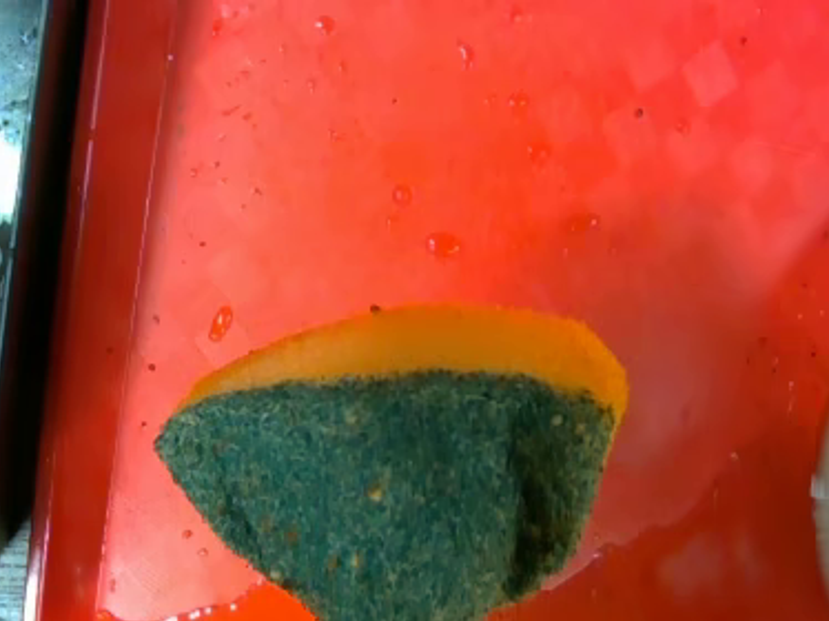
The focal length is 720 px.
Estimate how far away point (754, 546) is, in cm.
20.8
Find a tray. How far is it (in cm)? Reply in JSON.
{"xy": [672, 169], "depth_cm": 18.1}
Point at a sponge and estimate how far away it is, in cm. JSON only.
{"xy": [382, 453], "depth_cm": 7.6}
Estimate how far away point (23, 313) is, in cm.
15.3
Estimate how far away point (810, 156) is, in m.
0.185
